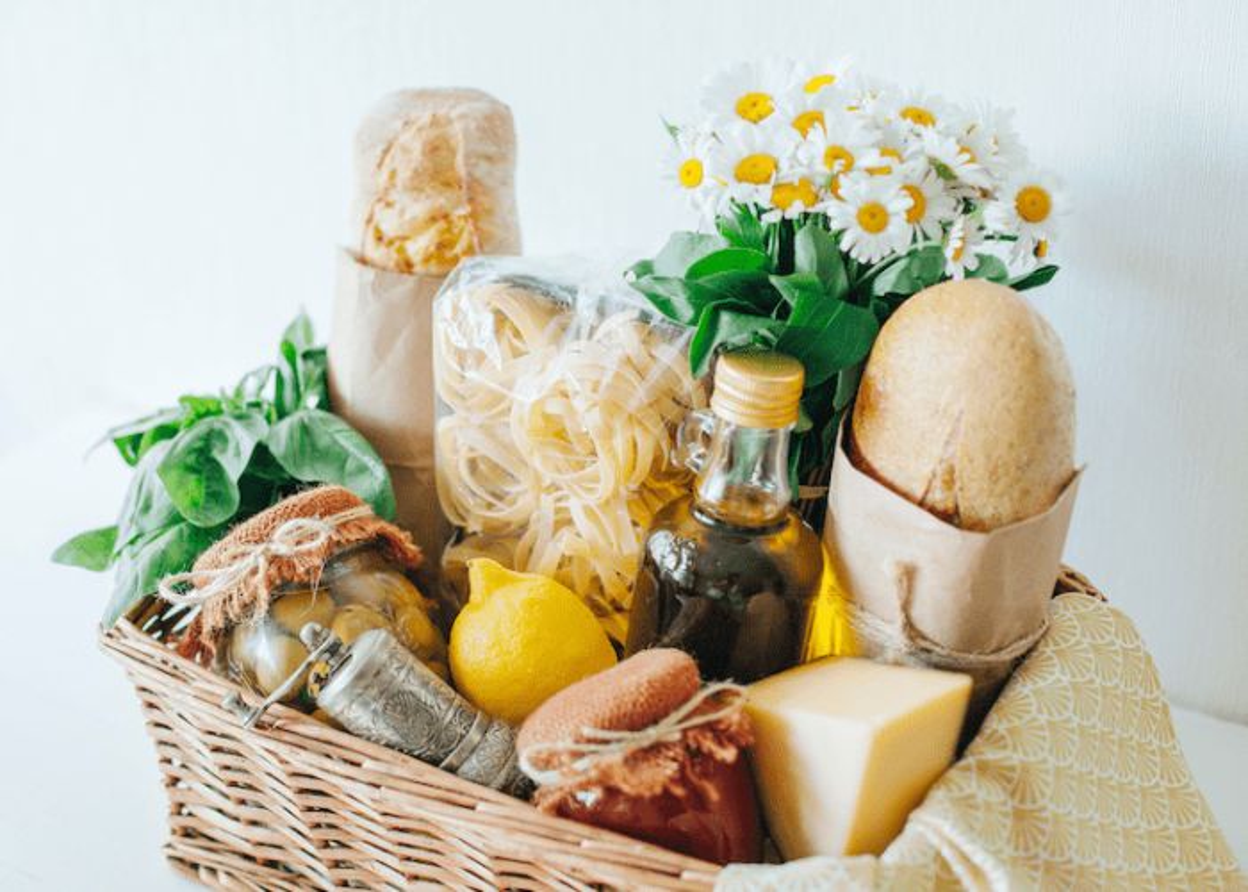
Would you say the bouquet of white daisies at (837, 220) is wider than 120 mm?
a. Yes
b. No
a.
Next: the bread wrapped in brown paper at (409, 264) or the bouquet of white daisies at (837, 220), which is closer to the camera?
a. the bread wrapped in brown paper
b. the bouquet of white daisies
b.
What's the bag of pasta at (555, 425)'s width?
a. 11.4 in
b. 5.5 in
b.
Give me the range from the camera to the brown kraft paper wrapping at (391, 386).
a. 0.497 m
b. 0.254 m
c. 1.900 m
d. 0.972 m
d.
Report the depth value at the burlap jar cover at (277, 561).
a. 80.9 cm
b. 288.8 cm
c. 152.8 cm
a.
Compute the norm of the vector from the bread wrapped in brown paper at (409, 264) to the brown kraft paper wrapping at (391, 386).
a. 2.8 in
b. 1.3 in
a.
